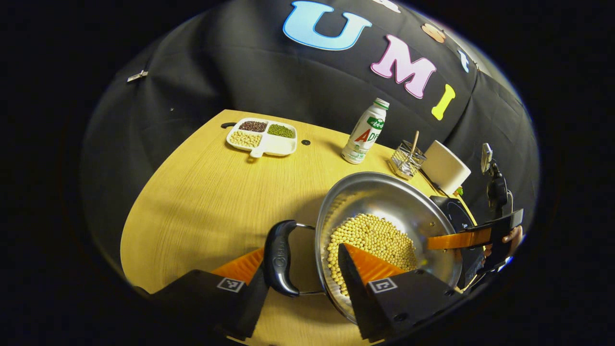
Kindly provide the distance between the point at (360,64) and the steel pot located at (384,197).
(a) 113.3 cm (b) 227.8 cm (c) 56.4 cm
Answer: c
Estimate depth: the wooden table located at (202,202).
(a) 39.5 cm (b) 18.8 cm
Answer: b
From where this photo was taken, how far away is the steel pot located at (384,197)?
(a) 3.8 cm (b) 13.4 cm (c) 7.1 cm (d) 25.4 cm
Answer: d
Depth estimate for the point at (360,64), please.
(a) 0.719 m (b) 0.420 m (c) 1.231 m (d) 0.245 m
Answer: b
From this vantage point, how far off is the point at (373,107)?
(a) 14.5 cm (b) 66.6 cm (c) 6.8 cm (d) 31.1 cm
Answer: d
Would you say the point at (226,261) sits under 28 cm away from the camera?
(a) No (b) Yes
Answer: b
